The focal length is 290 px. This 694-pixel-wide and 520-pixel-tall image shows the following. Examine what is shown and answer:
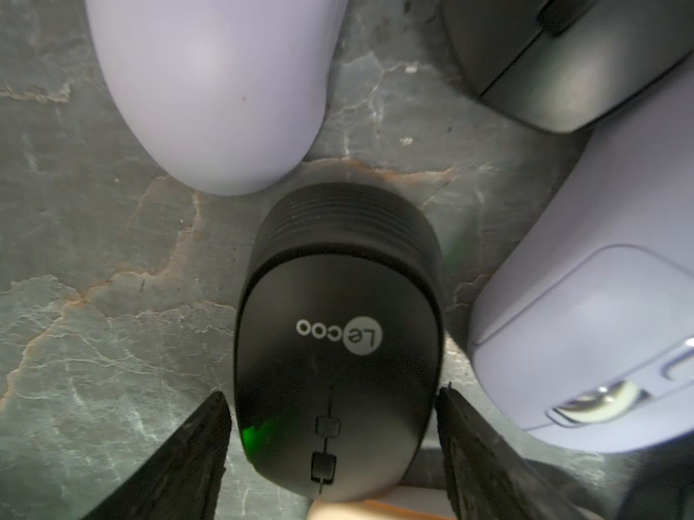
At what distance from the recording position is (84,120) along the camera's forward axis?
0.089 m

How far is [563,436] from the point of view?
89 millimetres

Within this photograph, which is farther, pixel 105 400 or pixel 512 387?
pixel 105 400

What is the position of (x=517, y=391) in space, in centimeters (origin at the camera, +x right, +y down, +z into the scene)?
(4.8, 3.5, 8.6)

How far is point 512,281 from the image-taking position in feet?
0.277

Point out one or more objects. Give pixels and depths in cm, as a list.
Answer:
- black mouse [336,314]: 7.1 cm

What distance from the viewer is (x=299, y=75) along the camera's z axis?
0.214 feet

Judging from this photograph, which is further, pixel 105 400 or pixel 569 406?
pixel 105 400

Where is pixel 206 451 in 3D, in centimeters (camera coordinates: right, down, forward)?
(-3.8, 4.8, 7.8)

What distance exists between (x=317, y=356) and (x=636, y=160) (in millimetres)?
87

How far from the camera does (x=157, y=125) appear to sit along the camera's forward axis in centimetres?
6.8

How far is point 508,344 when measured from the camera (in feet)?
0.268

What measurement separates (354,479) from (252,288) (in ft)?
0.205

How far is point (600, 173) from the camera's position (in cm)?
7.6

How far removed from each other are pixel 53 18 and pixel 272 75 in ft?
0.274

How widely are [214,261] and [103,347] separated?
0.183ft

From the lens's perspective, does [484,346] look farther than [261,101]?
Yes

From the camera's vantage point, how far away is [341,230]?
0.070m
